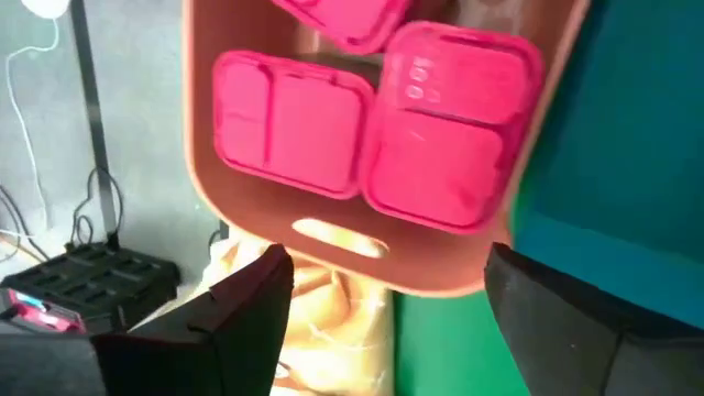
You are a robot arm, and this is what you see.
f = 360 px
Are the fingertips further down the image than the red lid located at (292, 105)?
yes
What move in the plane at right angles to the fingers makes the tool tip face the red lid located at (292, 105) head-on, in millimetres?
33 mm to the left / 44 mm up
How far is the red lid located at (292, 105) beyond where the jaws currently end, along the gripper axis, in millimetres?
around 33 mm
